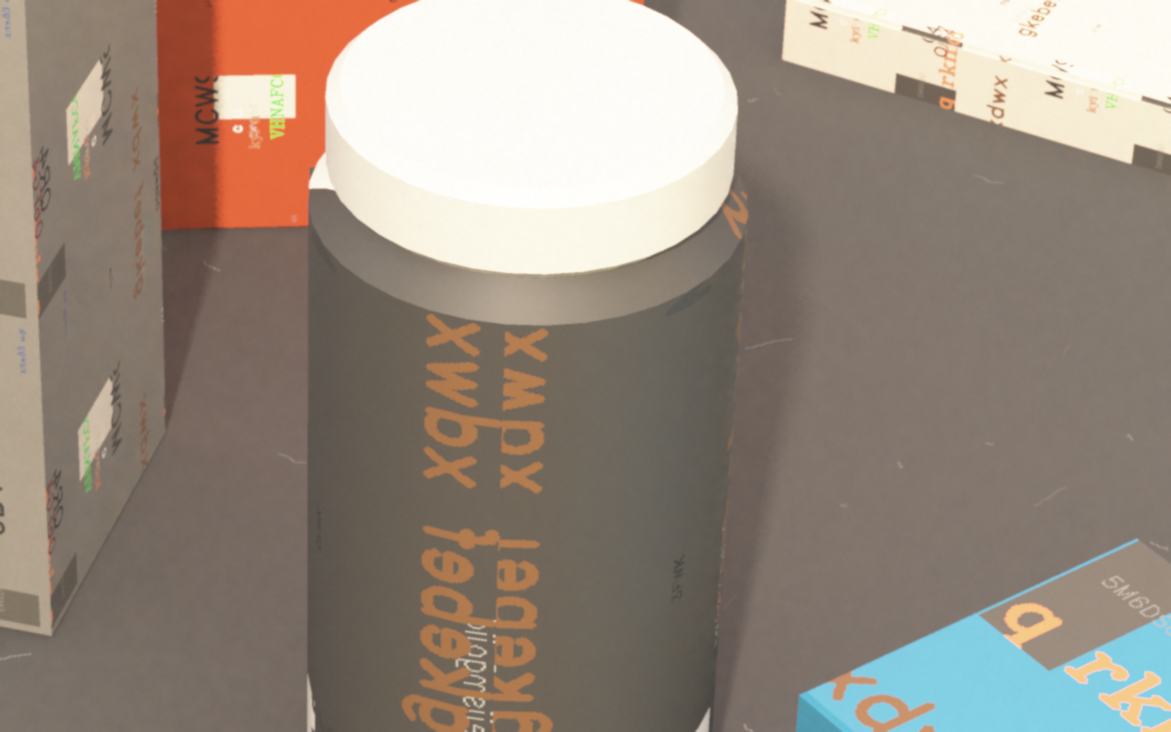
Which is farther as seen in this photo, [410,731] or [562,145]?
[410,731]

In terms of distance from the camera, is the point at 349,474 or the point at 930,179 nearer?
the point at 349,474

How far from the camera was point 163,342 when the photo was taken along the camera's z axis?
775 mm

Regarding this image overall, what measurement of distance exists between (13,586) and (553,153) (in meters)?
0.161

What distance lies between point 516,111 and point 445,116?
10 millimetres

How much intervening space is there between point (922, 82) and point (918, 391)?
10.0 centimetres

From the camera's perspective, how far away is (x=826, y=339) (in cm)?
81.9

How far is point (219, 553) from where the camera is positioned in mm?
760

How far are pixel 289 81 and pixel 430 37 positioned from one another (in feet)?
0.599

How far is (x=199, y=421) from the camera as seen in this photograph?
2.595 ft

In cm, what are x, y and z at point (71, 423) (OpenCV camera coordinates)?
(-8.5, 0.9, 72.9)

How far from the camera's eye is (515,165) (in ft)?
2.023

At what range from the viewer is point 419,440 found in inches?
25.03

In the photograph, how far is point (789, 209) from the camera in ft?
2.802

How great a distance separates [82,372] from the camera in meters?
0.730

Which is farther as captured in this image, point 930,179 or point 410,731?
point 930,179

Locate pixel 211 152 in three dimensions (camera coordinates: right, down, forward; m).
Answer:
(-0.070, -0.040, 0.830)

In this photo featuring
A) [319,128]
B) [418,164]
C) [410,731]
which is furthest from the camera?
[319,128]

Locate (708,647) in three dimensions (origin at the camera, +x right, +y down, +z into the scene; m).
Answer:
(0.019, 0.043, 0.680)

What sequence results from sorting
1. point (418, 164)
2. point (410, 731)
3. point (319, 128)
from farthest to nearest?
point (319, 128), point (410, 731), point (418, 164)

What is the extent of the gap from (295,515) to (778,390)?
96 mm

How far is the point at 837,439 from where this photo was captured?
0.793 m

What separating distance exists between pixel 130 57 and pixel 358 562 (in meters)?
0.113
